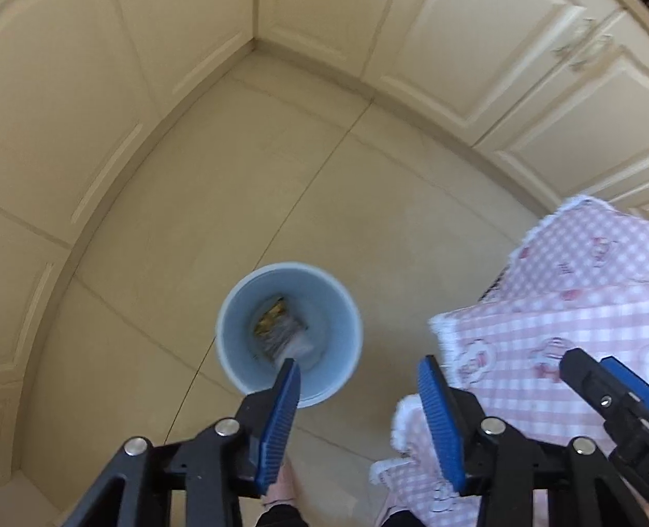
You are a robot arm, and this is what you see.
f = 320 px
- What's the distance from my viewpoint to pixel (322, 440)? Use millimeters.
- 718 millimeters
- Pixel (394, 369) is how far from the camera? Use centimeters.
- 78.4 centimeters
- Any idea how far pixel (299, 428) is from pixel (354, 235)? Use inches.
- 20.7 inches
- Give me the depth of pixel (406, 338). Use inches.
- 31.8 inches
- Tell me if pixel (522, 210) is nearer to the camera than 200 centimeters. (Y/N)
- Y
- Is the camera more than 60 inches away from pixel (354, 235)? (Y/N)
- N
